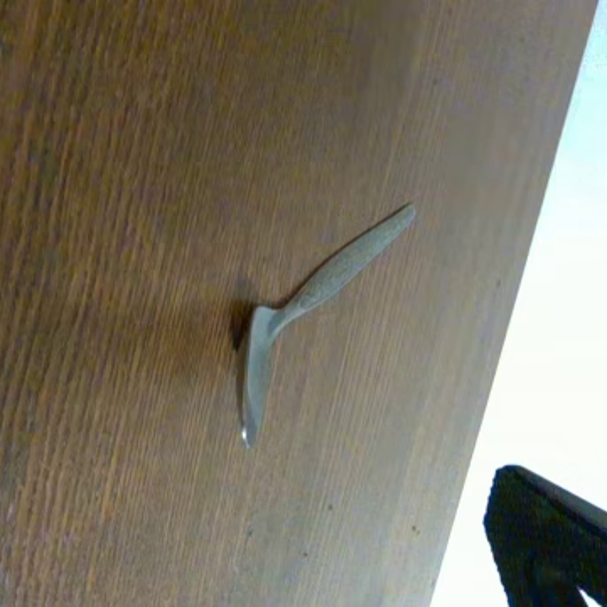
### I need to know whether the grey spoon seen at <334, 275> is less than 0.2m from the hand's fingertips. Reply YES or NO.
YES

